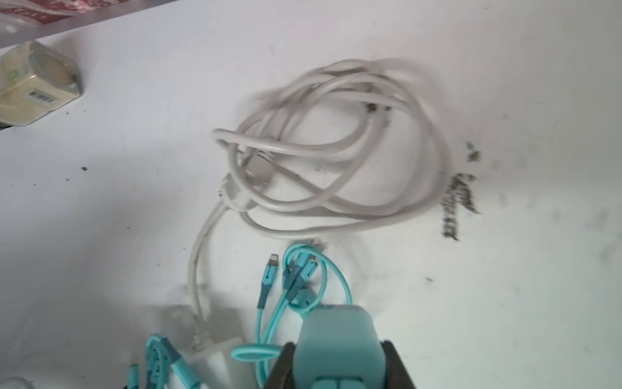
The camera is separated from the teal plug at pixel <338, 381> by 6.8 centimetres.
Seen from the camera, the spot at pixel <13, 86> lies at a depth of 29.3 centimetres.
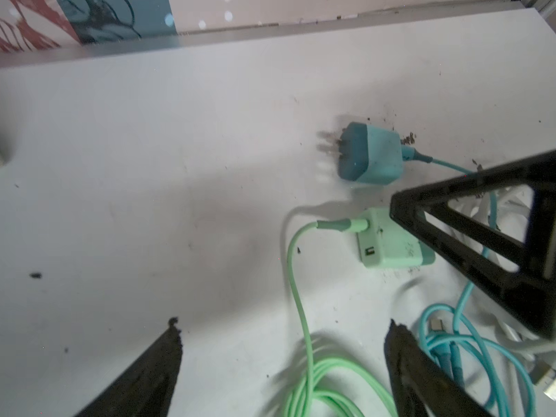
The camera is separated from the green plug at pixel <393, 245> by 16.1 centimetres.
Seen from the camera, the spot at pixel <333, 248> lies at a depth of 18.2 centimetres.
